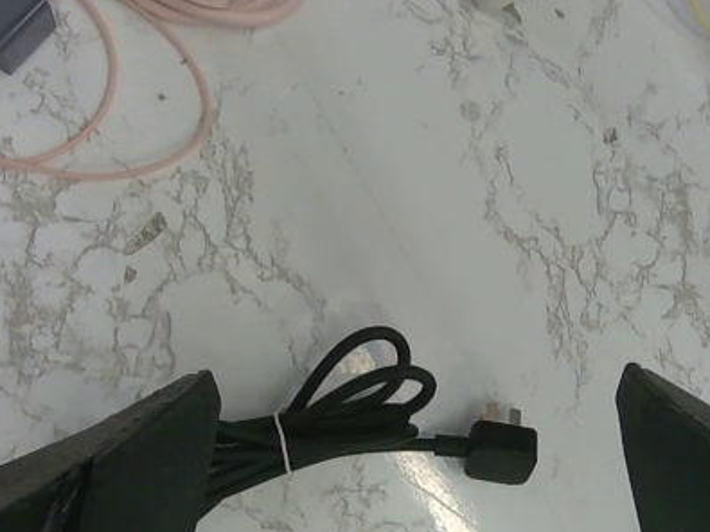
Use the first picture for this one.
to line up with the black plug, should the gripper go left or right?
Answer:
right
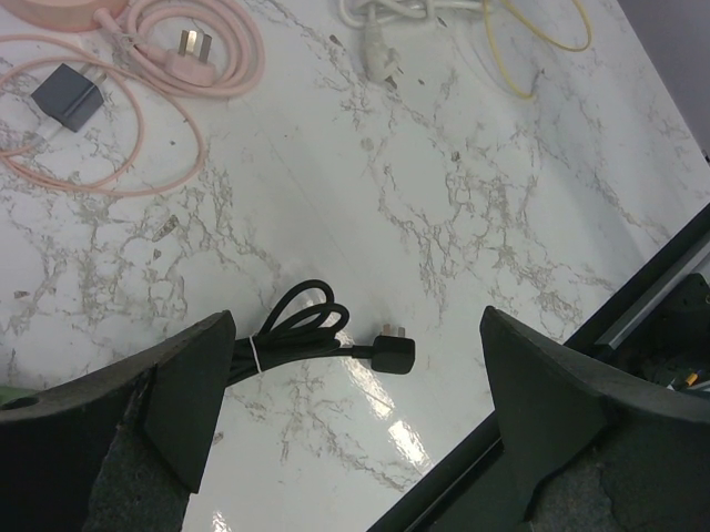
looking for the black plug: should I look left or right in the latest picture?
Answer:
left
